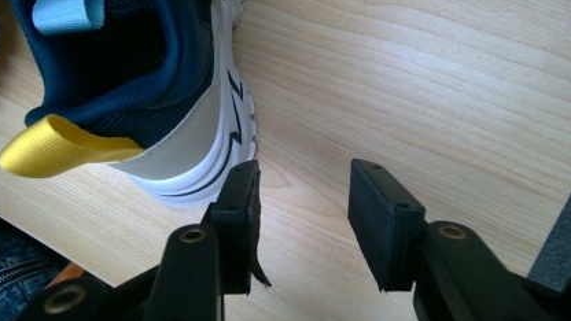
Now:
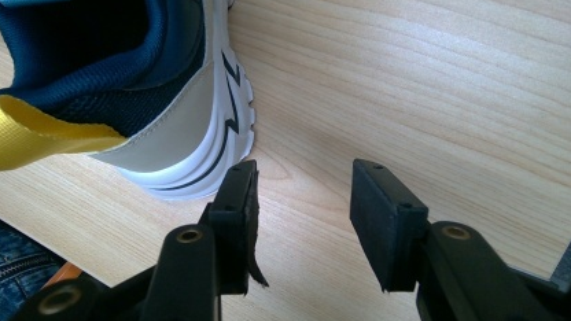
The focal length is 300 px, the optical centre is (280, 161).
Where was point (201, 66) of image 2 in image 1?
[210, 85]
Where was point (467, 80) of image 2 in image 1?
[450, 97]
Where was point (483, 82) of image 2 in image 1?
[464, 100]
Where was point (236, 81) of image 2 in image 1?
[240, 96]
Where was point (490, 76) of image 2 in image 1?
[470, 94]
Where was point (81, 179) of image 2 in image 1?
[91, 185]
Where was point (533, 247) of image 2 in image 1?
[510, 250]
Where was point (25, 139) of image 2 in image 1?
[67, 151]
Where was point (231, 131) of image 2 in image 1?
[235, 142]
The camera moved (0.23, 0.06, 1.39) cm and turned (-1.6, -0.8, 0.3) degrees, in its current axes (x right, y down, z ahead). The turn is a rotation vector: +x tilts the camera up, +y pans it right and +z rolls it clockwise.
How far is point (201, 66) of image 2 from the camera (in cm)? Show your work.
Match in image 1: (210, 85)
Lens distortion: small
Corrected for the turn = (210, 85) rotated by (1.6, 0.8, -0.3) degrees = (213, 77)
Parallax in x = 213 − 201 = 12 px
Pixels from centre = 213 − 280 = -67 px
Depth = (focal length × move right − pixels from centre × move ahead) ÷ parallax = (300 × 0.23 − (-67) × 1.39) ÷ 12 = (69 − (-93.13)) ÷ 12 = 162.13 ÷ 12 = 13.5 cm
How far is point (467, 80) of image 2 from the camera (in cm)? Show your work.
Match in image 1: (450, 97)
Lens distortion: small
Corrected for the turn = (450, 97) rotated by (1.6, 0.8, -0.3) degrees = (456, 87)
Parallax in x = 456 − 467 = -11 px
Pixels from centre = 456 − 280 = 176 px
Depth = (focal length × move right − pixels from centre × move ahead) ÷ parallax = (300 × 0.23 − 176 × 1.39) ÷ (-11) = (69 − 244.64) ÷ (-11) = -175.64 ÷ (-11) = 16.0 cm
